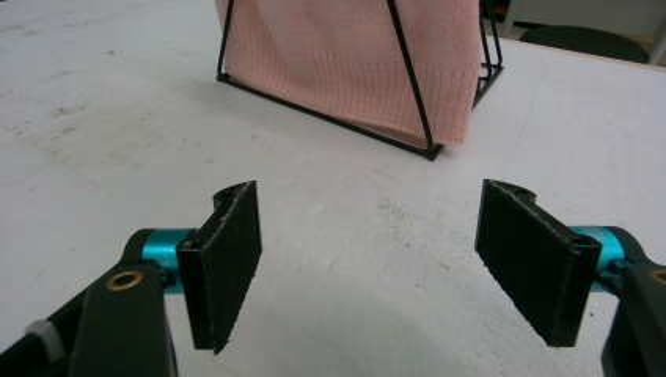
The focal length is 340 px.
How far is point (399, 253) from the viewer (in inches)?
6.11

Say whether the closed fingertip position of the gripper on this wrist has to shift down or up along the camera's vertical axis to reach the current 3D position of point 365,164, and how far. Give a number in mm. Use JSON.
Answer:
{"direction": "up", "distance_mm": 23}

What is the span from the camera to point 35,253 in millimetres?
154

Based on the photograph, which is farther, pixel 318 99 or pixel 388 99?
pixel 318 99

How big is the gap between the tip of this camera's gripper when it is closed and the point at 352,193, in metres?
0.071

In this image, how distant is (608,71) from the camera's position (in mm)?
303

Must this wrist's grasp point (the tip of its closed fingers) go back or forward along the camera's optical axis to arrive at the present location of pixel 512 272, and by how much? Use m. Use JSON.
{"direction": "back", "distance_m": 0.026}

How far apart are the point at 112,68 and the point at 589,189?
375mm

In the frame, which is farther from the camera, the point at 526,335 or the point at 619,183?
the point at 619,183

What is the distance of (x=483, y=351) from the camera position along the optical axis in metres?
0.123

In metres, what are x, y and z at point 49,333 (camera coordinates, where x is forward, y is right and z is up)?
(0.060, -0.050, -0.026)

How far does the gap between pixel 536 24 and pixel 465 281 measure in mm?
1860

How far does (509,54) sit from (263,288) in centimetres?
32.4

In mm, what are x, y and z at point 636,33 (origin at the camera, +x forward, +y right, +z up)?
(1407, 1265, 644)

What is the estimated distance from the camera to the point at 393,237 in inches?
6.37

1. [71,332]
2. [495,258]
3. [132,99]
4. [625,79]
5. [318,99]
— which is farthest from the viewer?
[625,79]

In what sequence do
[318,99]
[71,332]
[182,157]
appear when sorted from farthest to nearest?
[318,99] → [182,157] → [71,332]

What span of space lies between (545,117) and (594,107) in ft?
0.150

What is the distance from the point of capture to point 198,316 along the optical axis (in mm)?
69

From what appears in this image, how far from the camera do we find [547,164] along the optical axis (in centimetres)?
20.3

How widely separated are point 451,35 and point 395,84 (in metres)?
0.045

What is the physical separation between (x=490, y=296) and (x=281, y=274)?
3.45 inches

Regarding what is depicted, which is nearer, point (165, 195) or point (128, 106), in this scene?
point (165, 195)

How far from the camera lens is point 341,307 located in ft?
0.446

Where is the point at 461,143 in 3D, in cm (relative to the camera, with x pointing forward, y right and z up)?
(19.7, 7.5, 2.6)

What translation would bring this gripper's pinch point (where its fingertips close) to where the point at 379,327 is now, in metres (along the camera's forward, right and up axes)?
(0.017, 0.009, -0.045)

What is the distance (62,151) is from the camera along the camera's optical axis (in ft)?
0.694
